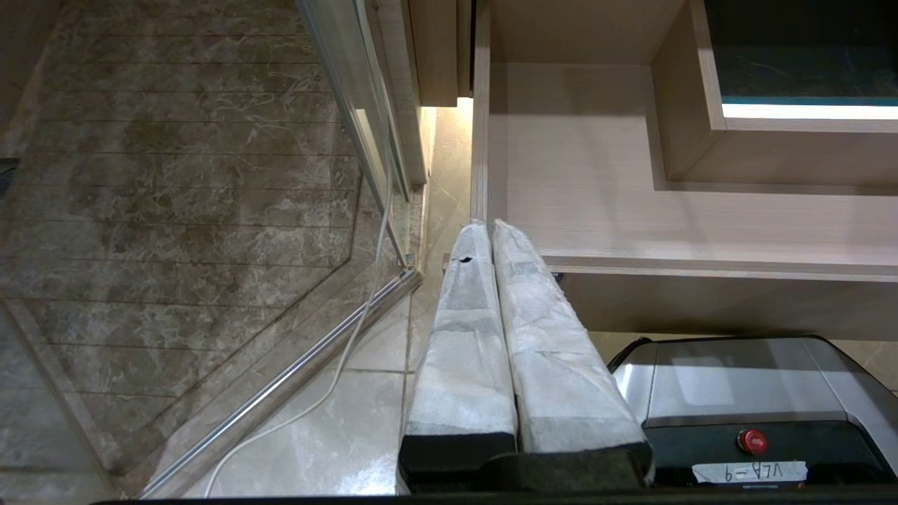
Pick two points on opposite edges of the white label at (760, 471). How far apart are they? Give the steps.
Physical size ≈ 12.4 cm
Opposite edges: (694, 474), (807, 470)
Size in the image = √((807 - 694)² + (474 - 470)²) = 113 px
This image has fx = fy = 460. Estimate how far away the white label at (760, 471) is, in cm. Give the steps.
Distance from the camera = focal length · physical size / size in the image = 460 · 12.4 / 113 = 50.5 cm
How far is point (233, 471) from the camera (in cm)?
67.6
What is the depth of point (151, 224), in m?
0.806
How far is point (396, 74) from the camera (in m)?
0.560
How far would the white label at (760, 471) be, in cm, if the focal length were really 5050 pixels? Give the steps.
Distance from the camera = focal length · physical size / size in the image = 5050 · 12.4 / 113 = 554.2 cm
